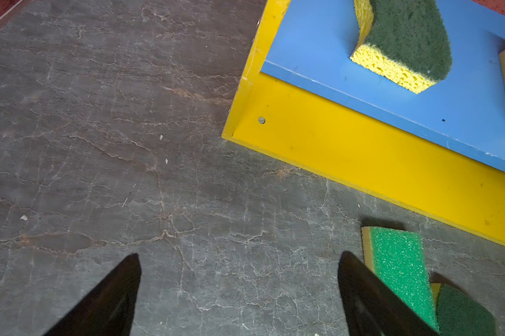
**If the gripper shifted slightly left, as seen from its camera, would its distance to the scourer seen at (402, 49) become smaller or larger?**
larger

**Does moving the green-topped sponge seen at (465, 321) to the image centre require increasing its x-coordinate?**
no

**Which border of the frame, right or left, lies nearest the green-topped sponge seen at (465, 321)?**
right

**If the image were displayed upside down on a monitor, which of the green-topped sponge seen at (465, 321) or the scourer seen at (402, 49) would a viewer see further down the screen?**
the scourer

